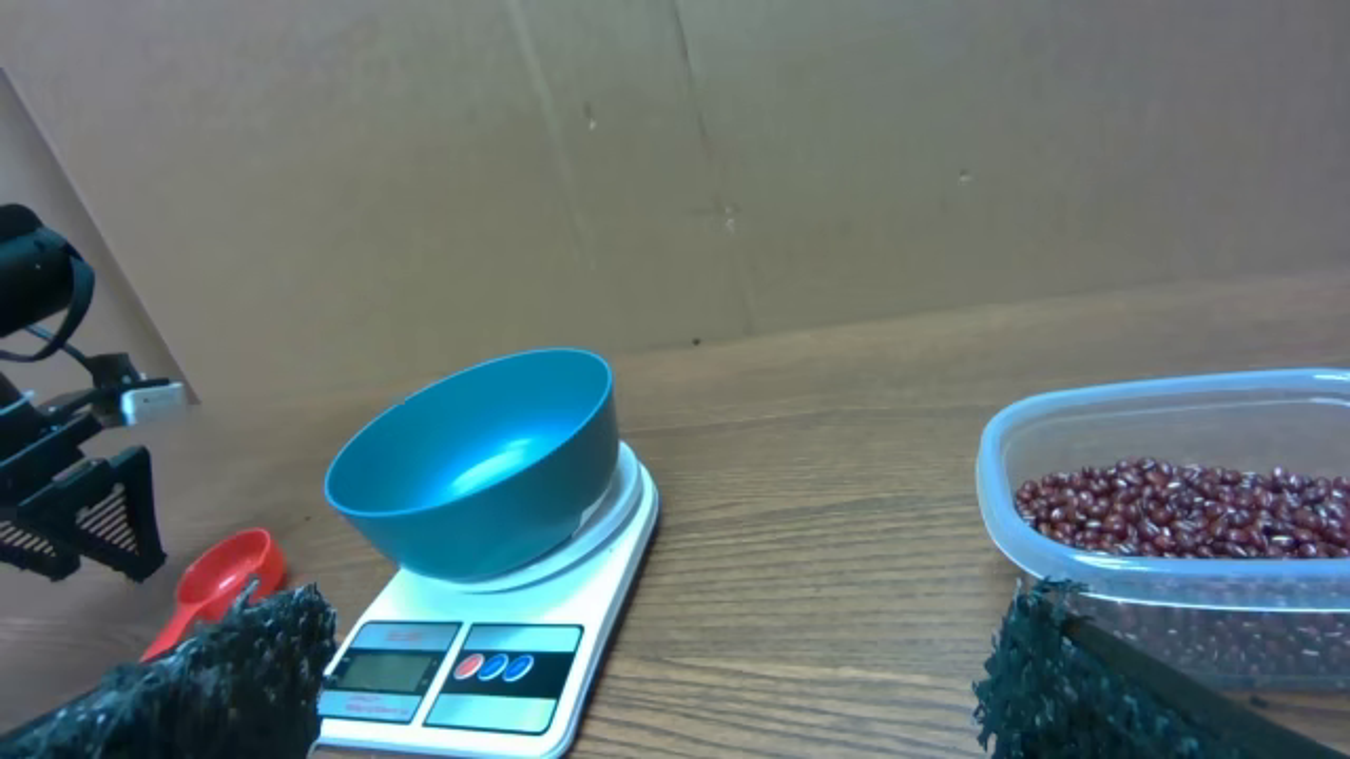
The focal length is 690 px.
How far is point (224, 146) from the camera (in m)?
0.711
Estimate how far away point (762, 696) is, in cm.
29.7
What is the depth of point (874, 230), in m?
0.568
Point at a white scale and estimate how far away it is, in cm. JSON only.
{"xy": [460, 671], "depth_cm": 33.4}
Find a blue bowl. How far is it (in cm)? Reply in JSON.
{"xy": [498, 422], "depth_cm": 46.6}
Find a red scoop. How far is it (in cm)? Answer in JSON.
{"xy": [241, 557], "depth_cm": 48.8}
